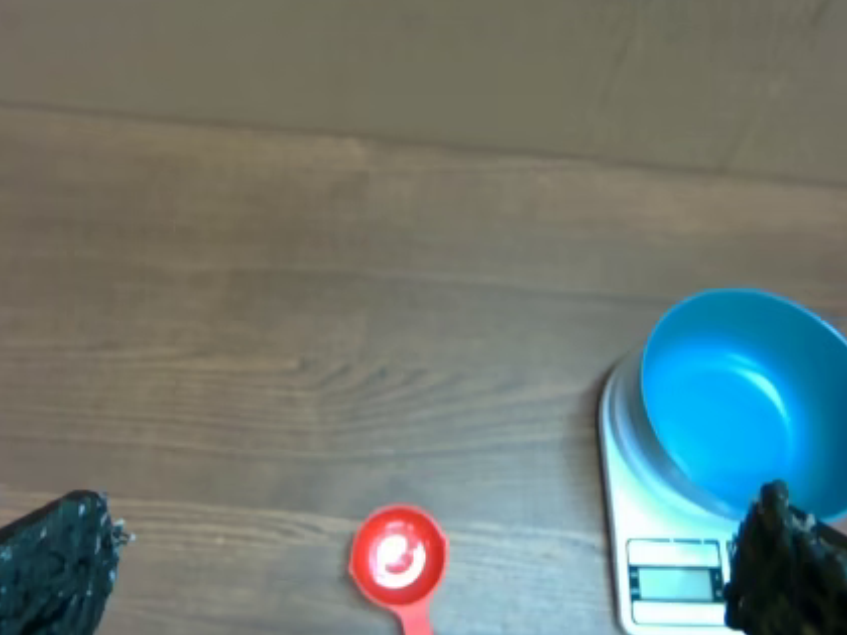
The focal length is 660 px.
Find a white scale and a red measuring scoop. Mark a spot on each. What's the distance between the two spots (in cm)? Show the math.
White scale: pixel (672, 539), depth ≈ 46.3 cm
Red measuring scoop: pixel (400, 541), depth ≈ 44.8 cm
Offset across the image ≈ 19.2 cm
Depth offset = 46.3 - 44.8 = 1.5 cm
Total distance = √(offset across the image² + depth offset²) = √(19.2² + 1.5²) = 19.3 cm
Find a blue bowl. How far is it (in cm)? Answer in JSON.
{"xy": [759, 386], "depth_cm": 51.2}
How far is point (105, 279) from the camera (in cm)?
56.2
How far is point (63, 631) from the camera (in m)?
0.084
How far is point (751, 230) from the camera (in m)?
0.646
